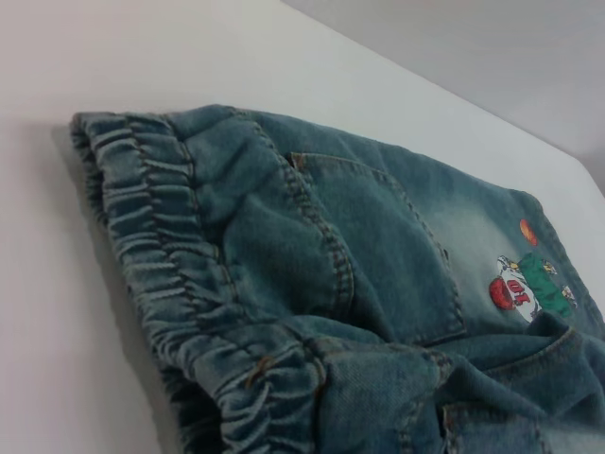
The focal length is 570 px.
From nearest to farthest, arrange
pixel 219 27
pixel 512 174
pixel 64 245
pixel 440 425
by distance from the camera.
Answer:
pixel 64 245, pixel 440 425, pixel 219 27, pixel 512 174

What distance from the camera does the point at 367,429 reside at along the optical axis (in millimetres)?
228

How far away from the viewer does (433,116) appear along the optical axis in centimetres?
55.3

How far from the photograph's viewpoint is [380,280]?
343mm

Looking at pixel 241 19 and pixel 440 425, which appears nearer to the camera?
pixel 440 425

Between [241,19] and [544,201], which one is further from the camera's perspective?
[544,201]

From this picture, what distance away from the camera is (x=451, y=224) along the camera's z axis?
1.486ft

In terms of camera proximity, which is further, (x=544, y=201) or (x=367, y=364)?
(x=544, y=201)

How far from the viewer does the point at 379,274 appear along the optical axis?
34.6 centimetres

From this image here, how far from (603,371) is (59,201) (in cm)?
31.9

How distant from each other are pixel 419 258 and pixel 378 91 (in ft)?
0.576

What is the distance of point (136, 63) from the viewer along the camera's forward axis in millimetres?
303

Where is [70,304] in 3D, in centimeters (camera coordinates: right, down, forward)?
(-8.5, 2.8, 21.7)

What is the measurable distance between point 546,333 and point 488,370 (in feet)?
0.192

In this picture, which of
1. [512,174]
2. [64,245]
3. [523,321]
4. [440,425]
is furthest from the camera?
[512,174]

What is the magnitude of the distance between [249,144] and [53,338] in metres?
0.134

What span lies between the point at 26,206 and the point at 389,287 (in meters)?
0.206

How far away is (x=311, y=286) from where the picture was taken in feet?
0.890

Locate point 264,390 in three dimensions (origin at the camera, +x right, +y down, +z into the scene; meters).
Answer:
(-0.012, 0.058, 0.208)

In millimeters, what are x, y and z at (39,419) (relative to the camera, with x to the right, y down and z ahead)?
(-85, 62, 191)

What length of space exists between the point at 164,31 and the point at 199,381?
212 mm

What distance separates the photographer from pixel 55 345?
206 mm

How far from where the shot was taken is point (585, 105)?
0.727 metres
